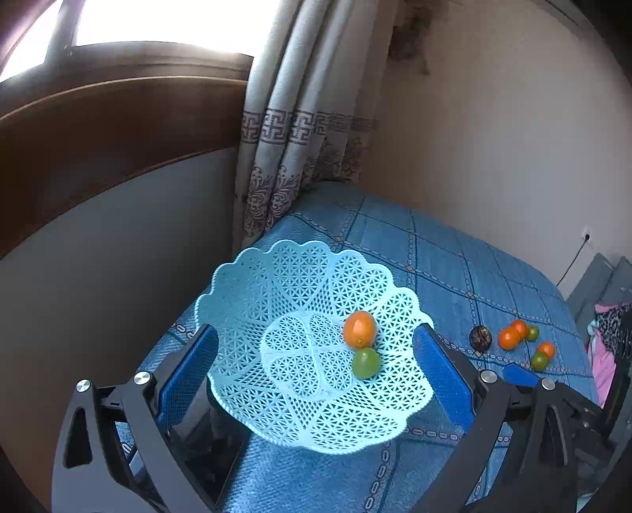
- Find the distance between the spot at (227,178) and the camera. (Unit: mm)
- 371 millimeters.
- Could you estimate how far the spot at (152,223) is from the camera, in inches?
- 10.2 inches.
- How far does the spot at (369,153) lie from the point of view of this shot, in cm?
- 111.7 centimeters.
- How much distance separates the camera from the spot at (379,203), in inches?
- 22.4 inches.
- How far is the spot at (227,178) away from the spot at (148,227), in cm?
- 16.3 centimeters.
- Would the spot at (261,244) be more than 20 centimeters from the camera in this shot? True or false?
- True.
